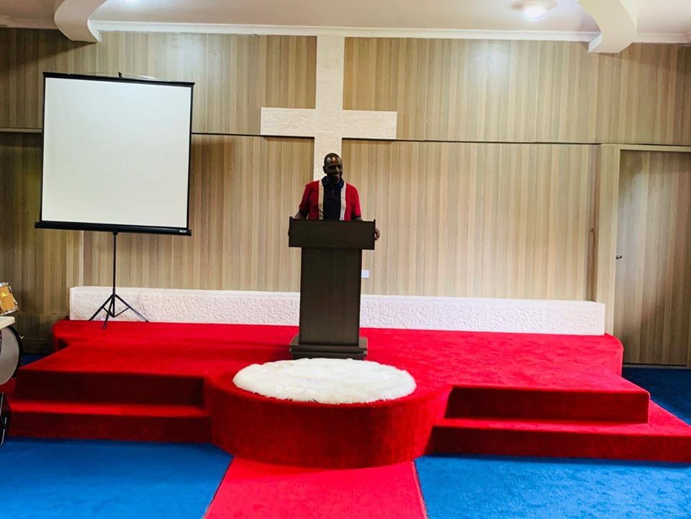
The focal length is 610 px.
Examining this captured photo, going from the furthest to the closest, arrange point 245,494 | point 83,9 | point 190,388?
point 83,9 → point 190,388 → point 245,494

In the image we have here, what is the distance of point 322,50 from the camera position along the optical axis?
5070mm

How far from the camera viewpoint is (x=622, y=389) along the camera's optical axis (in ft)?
11.0

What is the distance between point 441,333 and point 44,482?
10.1ft

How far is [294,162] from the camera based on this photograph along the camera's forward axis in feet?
17.0

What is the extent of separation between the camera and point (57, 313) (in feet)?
17.1

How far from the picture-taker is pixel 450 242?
519 centimetres

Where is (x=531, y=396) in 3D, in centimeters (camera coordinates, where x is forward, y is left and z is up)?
(335, -103, -75)

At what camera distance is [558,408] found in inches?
132

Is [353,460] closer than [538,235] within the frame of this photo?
Yes

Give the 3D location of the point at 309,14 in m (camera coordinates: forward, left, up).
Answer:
(4.79, 0.29, 1.93)

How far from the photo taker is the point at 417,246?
5.19 meters

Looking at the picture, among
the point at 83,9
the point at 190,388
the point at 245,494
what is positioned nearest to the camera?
the point at 245,494

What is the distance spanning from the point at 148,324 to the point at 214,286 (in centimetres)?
63

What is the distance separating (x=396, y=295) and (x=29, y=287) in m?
3.17

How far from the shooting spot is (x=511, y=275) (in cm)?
518

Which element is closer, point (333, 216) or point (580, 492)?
point (580, 492)

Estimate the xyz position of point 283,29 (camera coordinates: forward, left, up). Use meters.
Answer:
(5.06, 0.51, 1.91)

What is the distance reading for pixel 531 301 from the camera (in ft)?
16.7

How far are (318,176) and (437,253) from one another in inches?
47.4

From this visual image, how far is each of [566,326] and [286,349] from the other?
7.89 ft

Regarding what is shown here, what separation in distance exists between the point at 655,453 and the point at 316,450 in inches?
69.1

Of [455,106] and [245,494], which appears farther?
[455,106]
